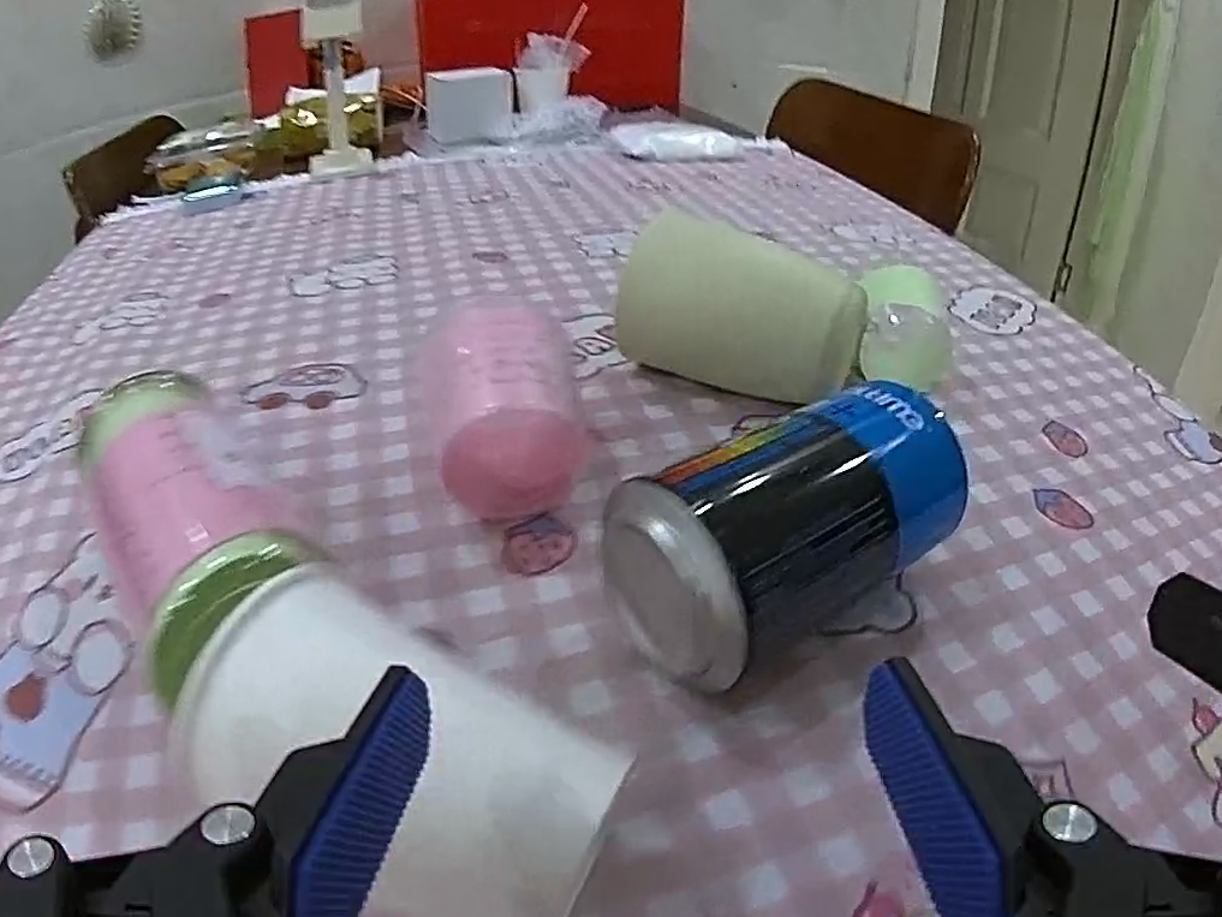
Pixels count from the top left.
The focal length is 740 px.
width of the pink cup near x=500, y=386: 0.052 meters
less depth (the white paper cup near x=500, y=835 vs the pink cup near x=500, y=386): The white paper cup
